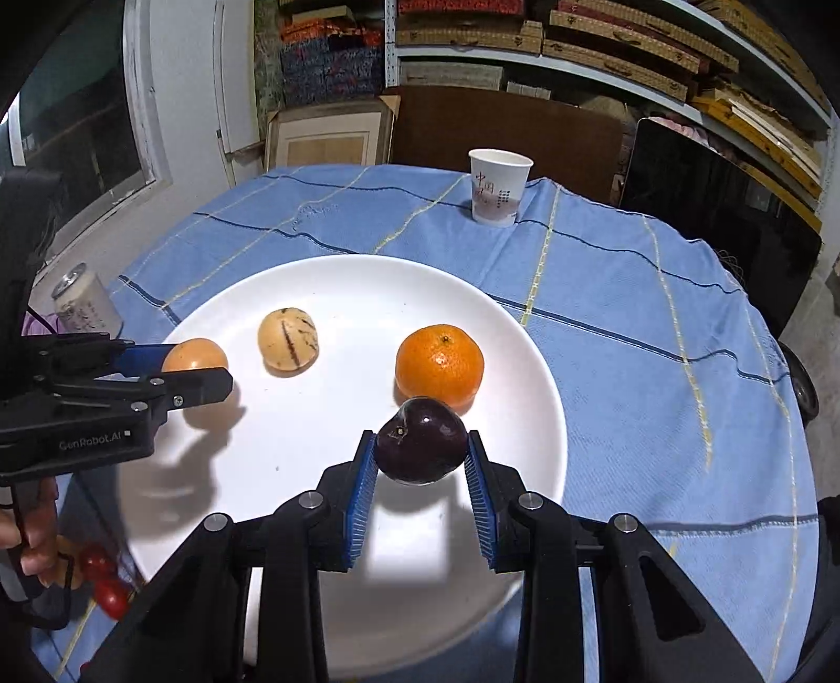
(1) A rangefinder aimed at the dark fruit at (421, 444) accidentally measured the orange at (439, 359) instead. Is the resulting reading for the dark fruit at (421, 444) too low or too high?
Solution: too high
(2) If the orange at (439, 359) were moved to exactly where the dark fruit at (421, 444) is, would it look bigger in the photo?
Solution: yes
